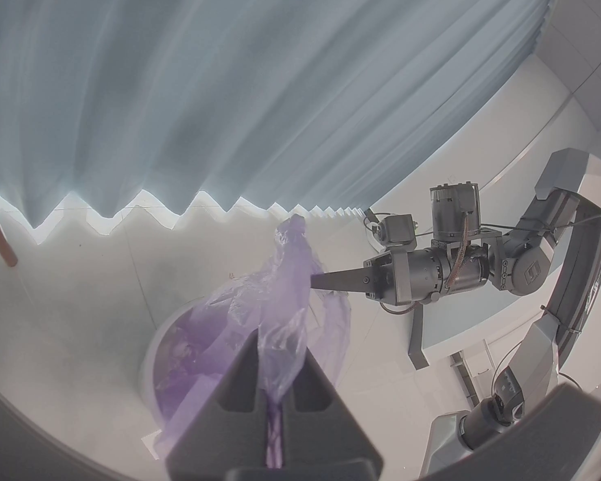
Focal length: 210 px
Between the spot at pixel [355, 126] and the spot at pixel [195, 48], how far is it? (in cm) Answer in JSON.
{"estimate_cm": 62}
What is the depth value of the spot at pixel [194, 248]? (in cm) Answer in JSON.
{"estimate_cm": 59}
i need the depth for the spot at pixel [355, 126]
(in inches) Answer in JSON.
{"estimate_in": 28}
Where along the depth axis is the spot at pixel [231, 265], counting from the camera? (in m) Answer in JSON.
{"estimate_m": 0.66}
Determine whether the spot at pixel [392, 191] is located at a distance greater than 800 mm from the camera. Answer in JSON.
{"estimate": true}
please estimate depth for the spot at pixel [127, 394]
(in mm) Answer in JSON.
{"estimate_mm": 274}
